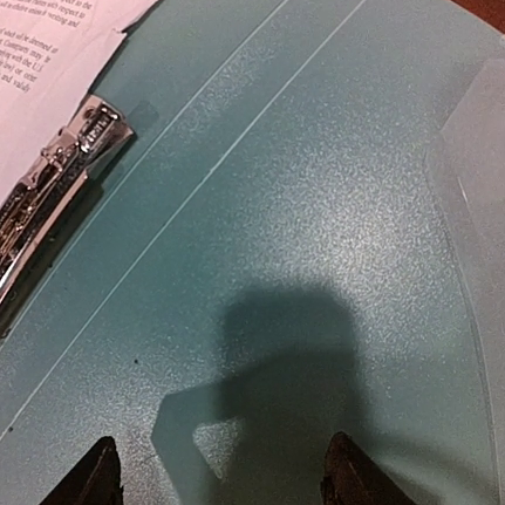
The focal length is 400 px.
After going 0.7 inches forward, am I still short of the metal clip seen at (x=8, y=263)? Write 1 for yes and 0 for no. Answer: 1
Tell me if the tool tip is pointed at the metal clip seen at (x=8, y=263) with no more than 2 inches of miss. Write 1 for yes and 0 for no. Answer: 0
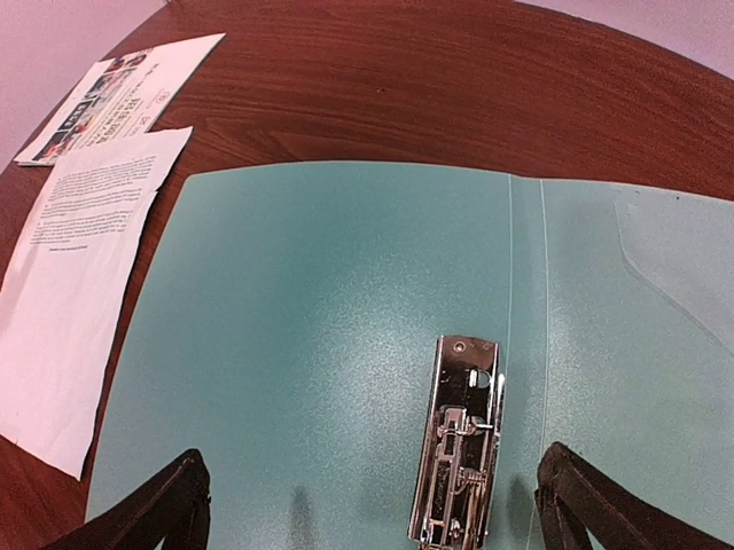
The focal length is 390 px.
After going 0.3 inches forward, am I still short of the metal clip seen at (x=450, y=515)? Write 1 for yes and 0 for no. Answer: 1
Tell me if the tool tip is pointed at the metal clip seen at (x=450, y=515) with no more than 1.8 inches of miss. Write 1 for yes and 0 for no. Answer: 0
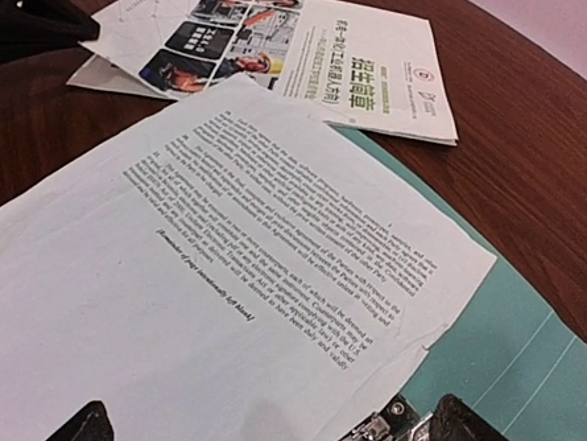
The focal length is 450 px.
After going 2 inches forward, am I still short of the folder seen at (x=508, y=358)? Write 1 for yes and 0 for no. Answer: 1
